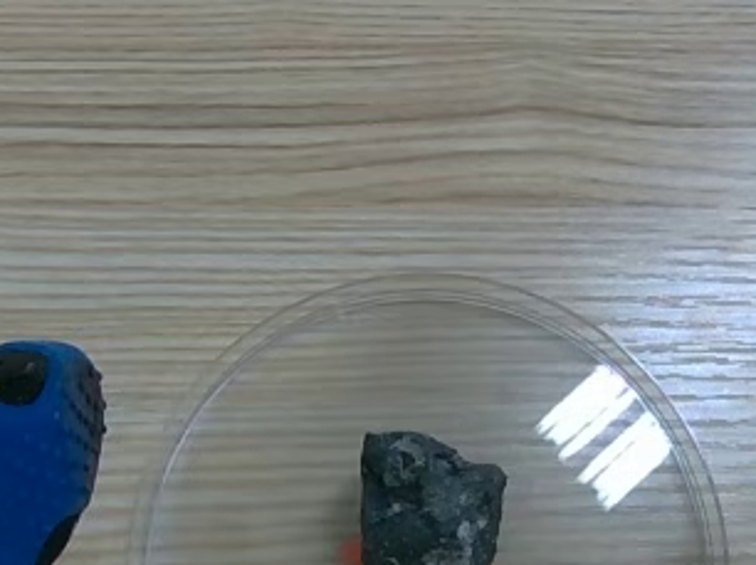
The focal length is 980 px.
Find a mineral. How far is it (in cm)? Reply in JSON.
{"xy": [431, 521], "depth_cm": 14.5}
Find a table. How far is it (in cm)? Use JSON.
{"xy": [401, 20], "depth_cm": 19.5}
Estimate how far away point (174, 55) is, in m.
0.193
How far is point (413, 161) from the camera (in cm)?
18.6
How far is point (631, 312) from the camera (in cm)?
17.7
